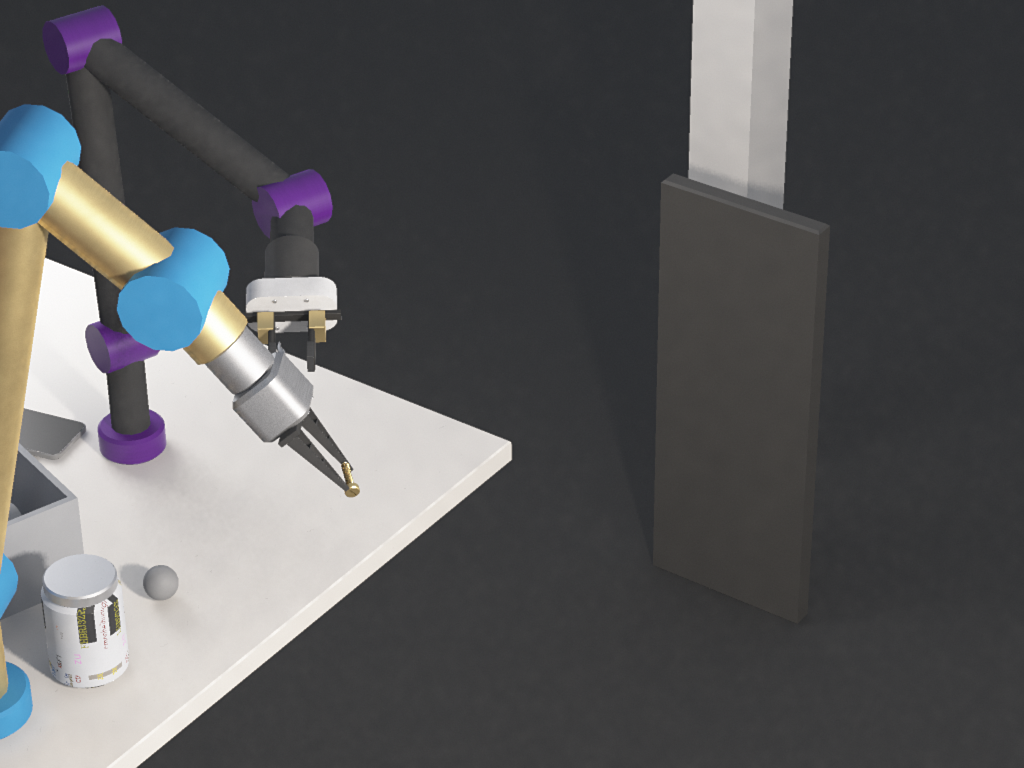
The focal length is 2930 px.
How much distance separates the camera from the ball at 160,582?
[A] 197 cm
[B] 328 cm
B
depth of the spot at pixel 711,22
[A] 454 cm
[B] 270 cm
A
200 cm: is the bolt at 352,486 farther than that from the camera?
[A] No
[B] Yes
B
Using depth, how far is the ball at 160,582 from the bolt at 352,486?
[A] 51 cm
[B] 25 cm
A
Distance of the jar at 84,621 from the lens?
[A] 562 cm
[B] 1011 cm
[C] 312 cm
C
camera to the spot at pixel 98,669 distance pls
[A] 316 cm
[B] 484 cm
A
